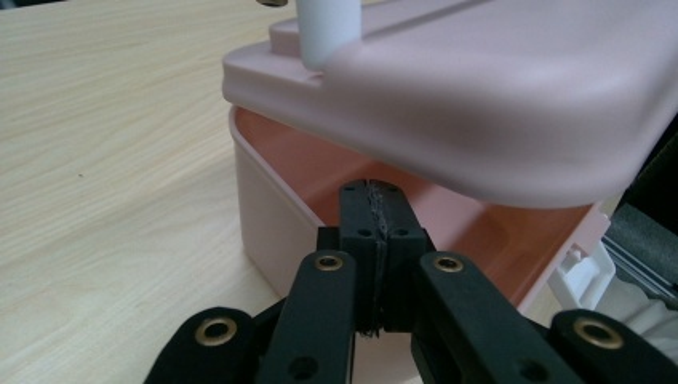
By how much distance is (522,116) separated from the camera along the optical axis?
7.5cm

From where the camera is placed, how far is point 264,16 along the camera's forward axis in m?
0.475

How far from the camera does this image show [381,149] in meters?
0.099

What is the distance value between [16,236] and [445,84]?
29.5cm

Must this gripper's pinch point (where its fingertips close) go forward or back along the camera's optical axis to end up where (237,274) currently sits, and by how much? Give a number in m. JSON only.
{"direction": "forward", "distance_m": 0.136}

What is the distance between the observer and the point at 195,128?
12.85 inches

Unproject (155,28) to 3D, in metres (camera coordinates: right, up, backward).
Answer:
(-0.218, 0.195, -0.410)

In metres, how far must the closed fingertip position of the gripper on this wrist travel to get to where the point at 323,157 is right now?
0.161

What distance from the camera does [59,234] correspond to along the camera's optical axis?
241mm

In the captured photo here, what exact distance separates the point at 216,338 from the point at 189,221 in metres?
0.230

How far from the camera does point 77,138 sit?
0.293m

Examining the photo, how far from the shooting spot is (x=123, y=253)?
243 millimetres

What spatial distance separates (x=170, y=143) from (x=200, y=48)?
15.5 centimetres

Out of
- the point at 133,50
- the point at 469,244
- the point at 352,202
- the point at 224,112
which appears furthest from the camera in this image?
the point at 133,50

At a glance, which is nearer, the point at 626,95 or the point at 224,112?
the point at 626,95

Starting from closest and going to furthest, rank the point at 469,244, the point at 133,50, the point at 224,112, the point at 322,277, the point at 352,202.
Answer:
the point at 322,277
the point at 352,202
the point at 469,244
the point at 224,112
the point at 133,50

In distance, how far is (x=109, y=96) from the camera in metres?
0.328

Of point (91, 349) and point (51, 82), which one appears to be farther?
point (51, 82)

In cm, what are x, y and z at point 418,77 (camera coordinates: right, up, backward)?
(2.0, 2.8, -8.6)

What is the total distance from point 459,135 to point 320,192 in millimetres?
209

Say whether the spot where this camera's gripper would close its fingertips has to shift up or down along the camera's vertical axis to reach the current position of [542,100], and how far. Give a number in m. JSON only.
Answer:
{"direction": "up", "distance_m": 0.028}

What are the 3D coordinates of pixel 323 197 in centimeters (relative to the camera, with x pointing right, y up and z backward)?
(-1.3, -0.5, -28.7)

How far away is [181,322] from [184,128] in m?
0.180

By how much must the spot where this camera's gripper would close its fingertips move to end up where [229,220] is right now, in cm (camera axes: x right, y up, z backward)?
(-9.6, -1.5, -16.2)

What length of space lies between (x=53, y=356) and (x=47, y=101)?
0.231 m

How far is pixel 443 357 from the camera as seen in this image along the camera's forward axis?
0.227ft

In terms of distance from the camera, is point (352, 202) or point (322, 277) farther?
point (352, 202)
